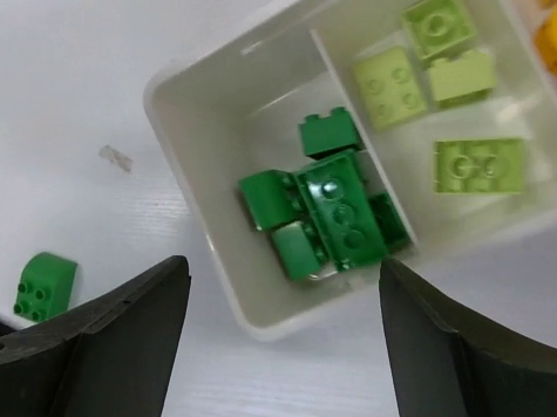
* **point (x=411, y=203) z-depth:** 27.6 centimetres
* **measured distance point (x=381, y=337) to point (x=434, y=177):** 10.9 centimetres
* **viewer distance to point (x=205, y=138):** 26.3 centimetres
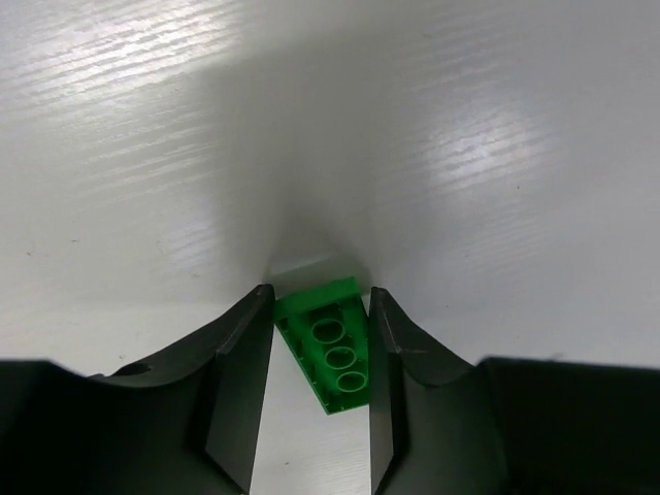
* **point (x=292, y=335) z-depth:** 15.1 centimetres
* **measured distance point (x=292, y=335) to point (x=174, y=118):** 8.4 centimetres
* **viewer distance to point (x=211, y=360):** 8.1 centimetres
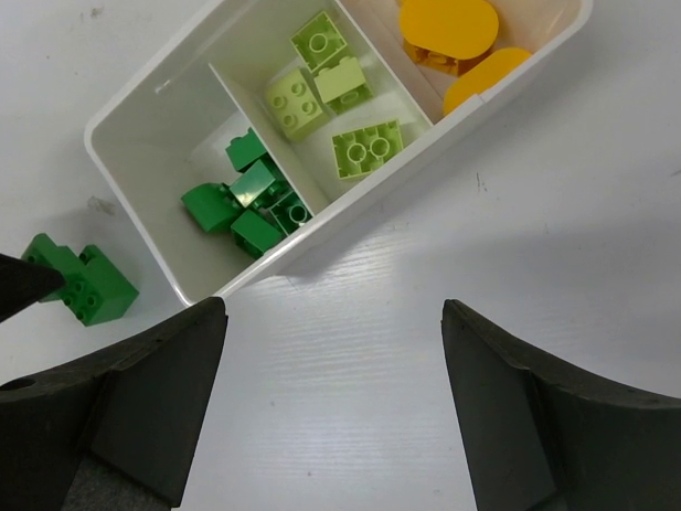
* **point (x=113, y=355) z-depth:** 9.3 centimetres
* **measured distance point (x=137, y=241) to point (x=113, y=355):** 31.1 centimetres
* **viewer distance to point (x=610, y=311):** 28.0 centimetres
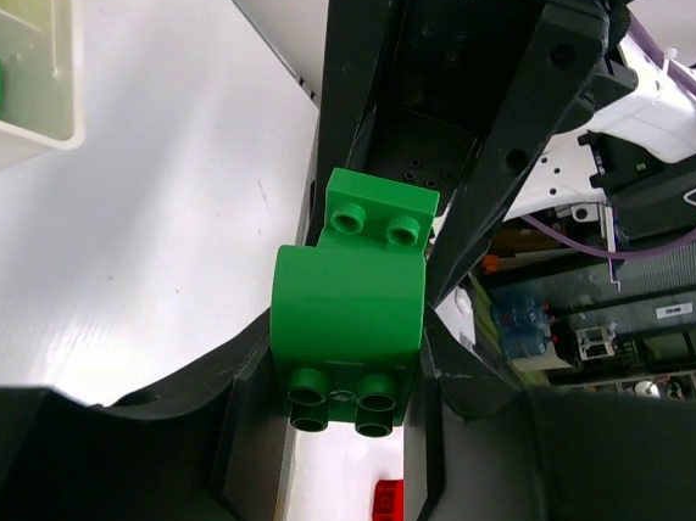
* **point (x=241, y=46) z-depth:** 60.1 centimetres
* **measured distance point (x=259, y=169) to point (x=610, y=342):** 449.9 centimetres
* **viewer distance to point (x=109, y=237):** 37.6 centimetres
